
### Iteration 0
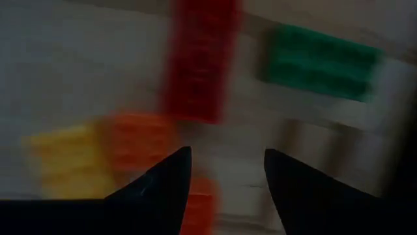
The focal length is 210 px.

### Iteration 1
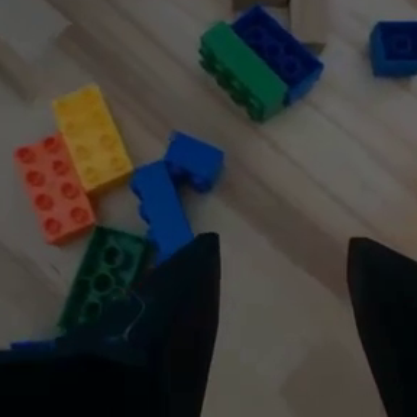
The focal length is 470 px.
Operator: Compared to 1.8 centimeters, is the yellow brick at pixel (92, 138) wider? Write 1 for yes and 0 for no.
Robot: 1
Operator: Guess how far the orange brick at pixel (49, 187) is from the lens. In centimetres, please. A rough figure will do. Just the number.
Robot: 28
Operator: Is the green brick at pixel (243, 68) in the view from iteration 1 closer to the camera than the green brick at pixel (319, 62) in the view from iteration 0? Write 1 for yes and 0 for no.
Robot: 0
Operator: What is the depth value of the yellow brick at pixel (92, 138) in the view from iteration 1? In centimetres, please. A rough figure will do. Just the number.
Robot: 29
